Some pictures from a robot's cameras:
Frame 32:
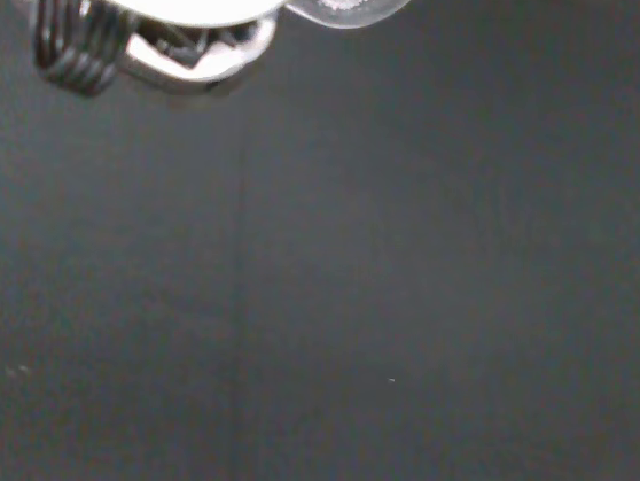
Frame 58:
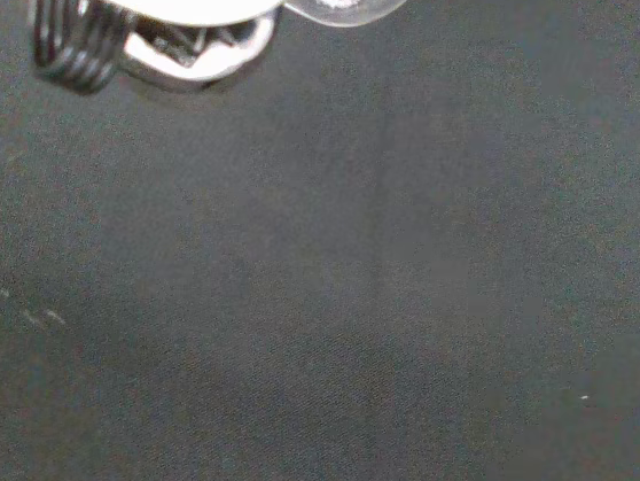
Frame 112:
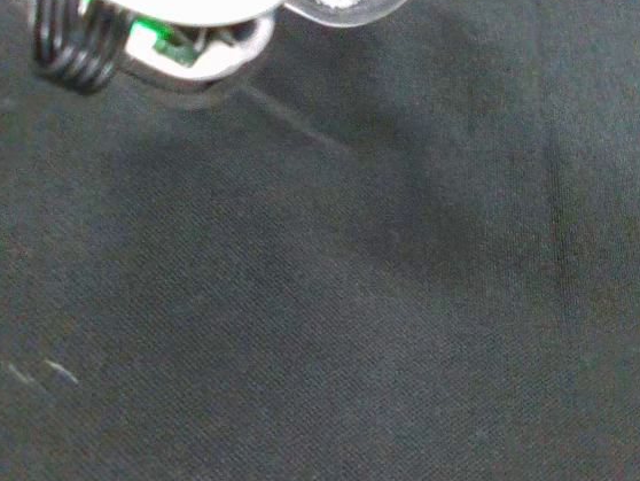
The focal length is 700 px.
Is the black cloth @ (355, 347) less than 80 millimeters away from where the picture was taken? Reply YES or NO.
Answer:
NO.
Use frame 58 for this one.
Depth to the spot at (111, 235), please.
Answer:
Around 206 millimeters.
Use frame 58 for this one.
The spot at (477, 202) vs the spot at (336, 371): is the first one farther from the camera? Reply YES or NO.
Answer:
YES.
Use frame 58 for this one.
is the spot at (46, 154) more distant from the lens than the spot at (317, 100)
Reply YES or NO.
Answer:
NO.
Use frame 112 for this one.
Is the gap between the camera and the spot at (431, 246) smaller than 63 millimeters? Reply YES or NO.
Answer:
NO.
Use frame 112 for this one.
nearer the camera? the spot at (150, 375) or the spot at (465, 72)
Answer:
The spot at (150, 375).
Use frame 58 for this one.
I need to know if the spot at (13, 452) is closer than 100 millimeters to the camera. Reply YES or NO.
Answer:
NO.
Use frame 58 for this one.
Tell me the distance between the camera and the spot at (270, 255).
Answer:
Around 224 millimeters.
